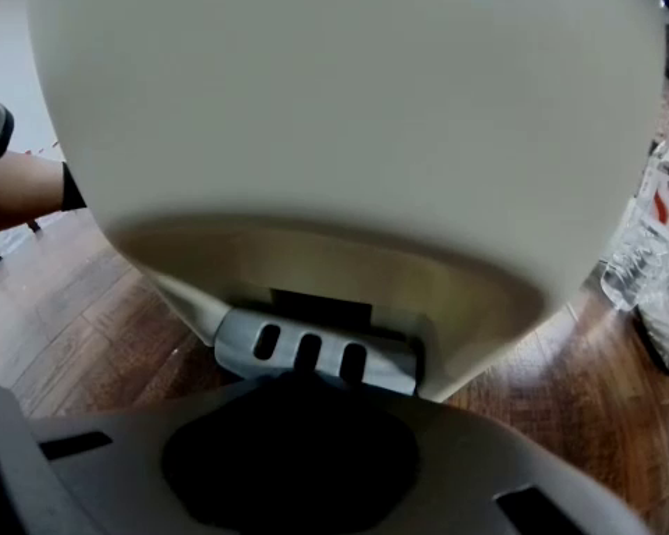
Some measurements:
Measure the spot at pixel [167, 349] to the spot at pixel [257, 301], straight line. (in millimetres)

~84 millimeters

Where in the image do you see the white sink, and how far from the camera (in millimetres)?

I don't see any white sink in this image.

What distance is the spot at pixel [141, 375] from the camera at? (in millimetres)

Approximately 98 millimeters.

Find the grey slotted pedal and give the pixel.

[318, 349]

